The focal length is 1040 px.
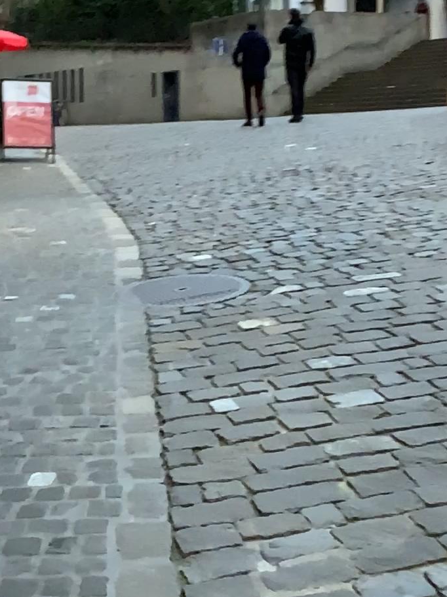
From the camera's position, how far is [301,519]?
9.35 ft

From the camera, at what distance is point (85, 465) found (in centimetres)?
324

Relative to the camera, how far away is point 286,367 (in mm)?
4136

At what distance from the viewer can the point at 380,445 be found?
131 inches

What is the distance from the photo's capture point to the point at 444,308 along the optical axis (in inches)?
190
